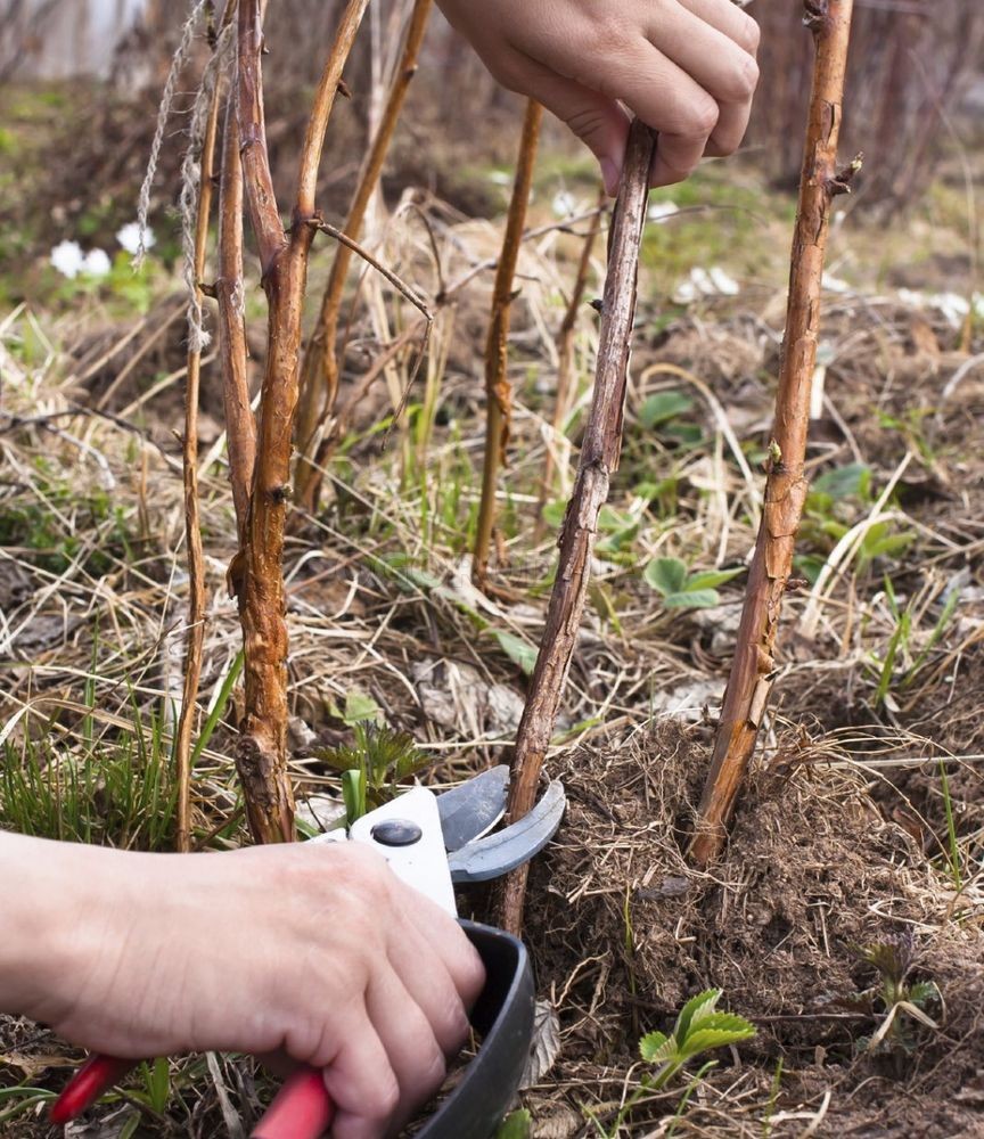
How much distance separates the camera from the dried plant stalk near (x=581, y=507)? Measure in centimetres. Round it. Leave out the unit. 69
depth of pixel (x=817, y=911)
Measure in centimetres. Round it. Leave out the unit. 68
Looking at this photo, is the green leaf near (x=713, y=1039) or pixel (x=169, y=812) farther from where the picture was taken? pixel (x=169, y=812)
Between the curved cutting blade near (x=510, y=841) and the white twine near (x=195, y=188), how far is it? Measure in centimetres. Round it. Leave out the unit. 28
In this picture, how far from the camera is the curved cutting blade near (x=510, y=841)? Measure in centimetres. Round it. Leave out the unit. 67
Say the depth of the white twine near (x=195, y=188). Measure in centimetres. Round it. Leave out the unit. 73
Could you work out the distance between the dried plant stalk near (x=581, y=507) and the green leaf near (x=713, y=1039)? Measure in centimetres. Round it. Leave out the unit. 20
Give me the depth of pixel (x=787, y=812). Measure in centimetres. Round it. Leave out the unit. 70
